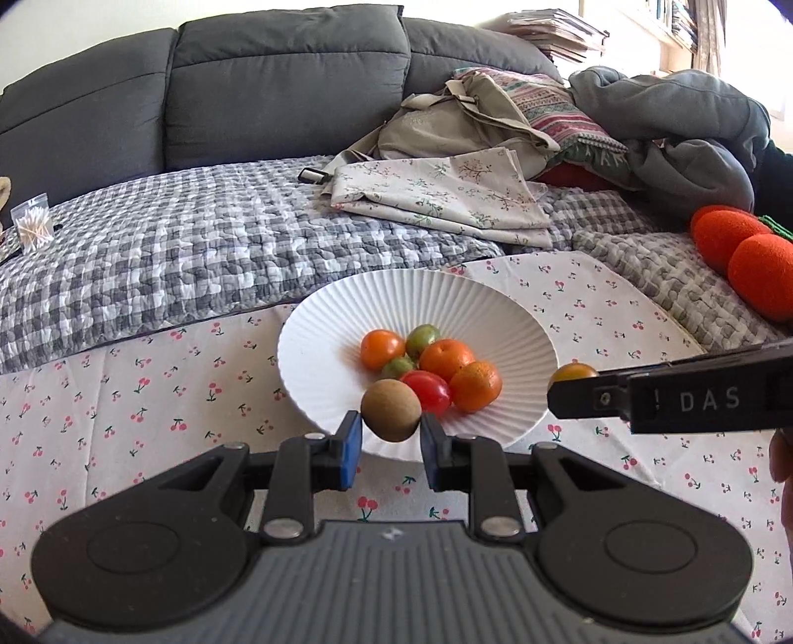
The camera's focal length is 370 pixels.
**If I'm looking through this camera, how far away is the round brown fruit?**
~14.9 centimetres

**What's the actual width across the round brown fruit?**
~2.7 centimetres

**Which is closer: the grey sofa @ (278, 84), the ribbed white plate?**
the ribbed white plate

